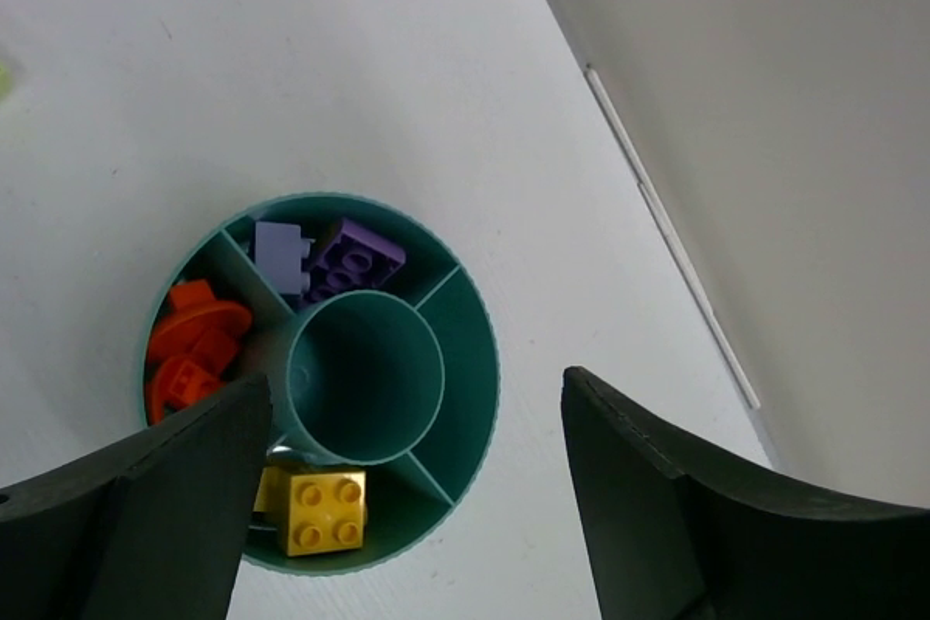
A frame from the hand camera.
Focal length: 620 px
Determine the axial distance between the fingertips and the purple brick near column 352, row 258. 11.3 cm
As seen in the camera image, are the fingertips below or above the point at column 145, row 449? above
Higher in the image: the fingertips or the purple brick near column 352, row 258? the purple brick near column 352, row 258
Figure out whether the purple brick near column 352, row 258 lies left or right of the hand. left
